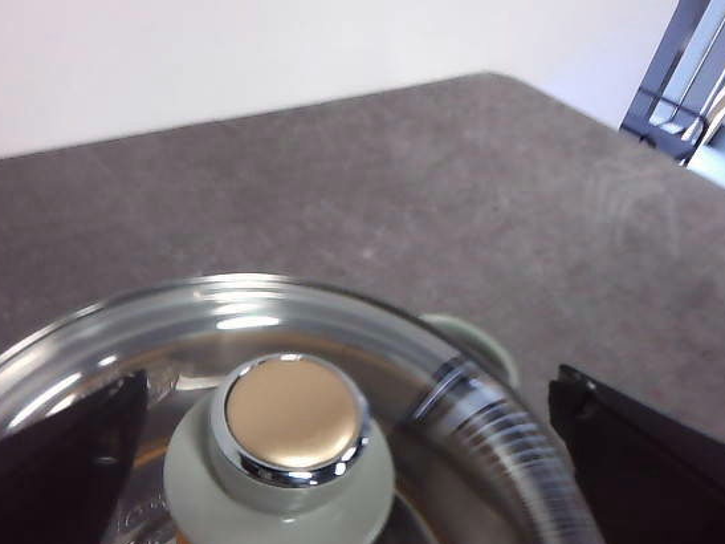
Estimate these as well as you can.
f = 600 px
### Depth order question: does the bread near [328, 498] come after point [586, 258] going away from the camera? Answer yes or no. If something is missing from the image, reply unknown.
unknown

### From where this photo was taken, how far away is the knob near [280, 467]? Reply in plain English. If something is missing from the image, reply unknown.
Somewhere near 16.6 centimeters.

